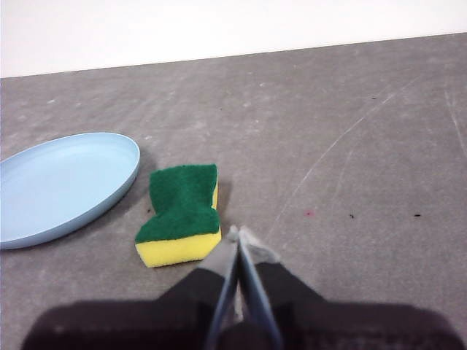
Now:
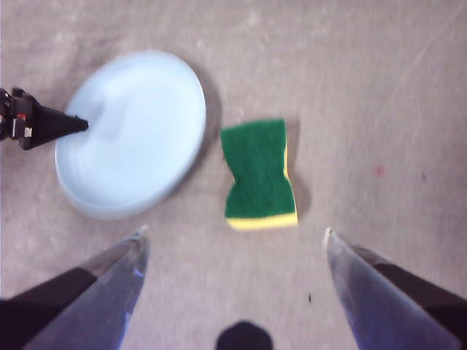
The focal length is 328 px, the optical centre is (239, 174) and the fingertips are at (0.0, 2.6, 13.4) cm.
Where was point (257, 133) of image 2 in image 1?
[188, 171]
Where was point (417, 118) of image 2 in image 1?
[339, 176]
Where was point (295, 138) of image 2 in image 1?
[226, 193]
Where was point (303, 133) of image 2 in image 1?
[234, 188]
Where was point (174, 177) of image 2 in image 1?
[83, 215]
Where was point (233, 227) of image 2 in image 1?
[145, 257]
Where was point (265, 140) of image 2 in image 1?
[196, 176]
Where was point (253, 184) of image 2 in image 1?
[175, 208]
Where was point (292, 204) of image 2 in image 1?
[216, 223]
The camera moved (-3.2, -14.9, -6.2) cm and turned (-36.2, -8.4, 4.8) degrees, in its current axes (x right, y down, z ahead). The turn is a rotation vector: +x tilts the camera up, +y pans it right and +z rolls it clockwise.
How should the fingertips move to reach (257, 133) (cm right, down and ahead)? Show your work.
Match in image 1: (188, 171)
Lens distortion: small
Corrected for the turn = (188, 171) rotated by (36.2, 8.4, -4.8) degrees = (221, -65)
Parallax in y = -65 − 133 = -198 px
Pixels from centre = -65 − 174 = -239 px
Depth = (focal length × move down − pixels from centre × move ahead) ÷ parallax = (328 × (-14.9) − (-239) × (-6.2)) ÷ (-198) = (-4887.2 − 1481.8) ÷ (-198) = -6369 ÷ (-198) = 32.2 cm
Right of the camera = (x − centre x) × depth ÷ focal length = (257 − 239) × 32.2 ÷ 328 = 1.8 cm
Down from the camera = (y − centre y) × depth ÷ focal length = (133 − 174) × 32.2 ÷ 328 = -4.0 cm
From the fingertips = (right, down, depth) − fingertips = (1.8, -4.0, 32.2) − (0.0, 2.6, 13.4) = (1.8, -6.6, 18.8) cm
Between the fingers? no
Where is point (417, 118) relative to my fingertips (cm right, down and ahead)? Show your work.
Match in image 1: (339, 176)
Lens distortion: small
Corrected for the turn = (339, 176) rotated by (36.2, 8.4, -4.8) degrees = (419, -87)
Parallax in y = -87 − 118 = -205 px
Pixels from centre = -87 − 174 = -261 px
Depth = (focal length × move down − pixels from centre × move ahead) ÷ parallax = (328 × (-14.9) − (-261) × (-6.2)) ÷ (-205) = (-4887.2 − 1618.2) ÷ (-205) = -6505.4 ÷ (-205) = 31.7 cm
Right of the camera ≈ 17.0 cm
Down from the camera ≈ -5.4 cm
From the fingertips = (right, down, depth) − fingertips = (17.0, -5.4, 31.7) − (0.0, 2.6, 13.4) = (17.0, -8.0, 18.3) cm
Between the fingers? no
